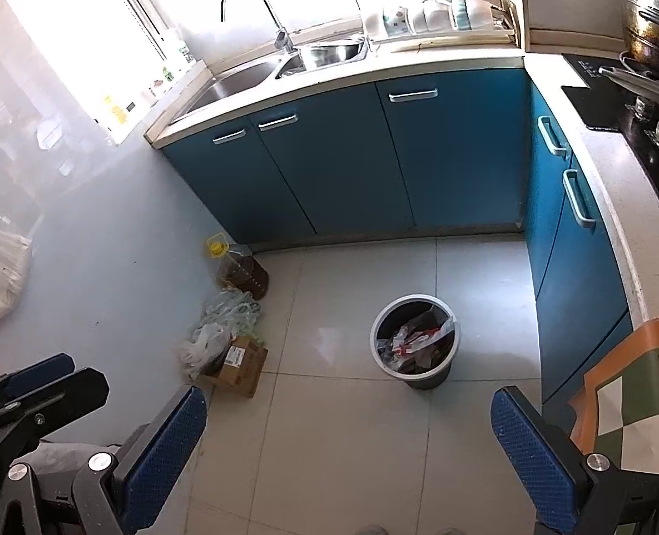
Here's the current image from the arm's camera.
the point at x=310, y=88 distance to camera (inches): 31.9
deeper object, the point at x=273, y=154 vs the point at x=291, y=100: point at x=273, y=154
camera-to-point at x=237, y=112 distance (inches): 35.9
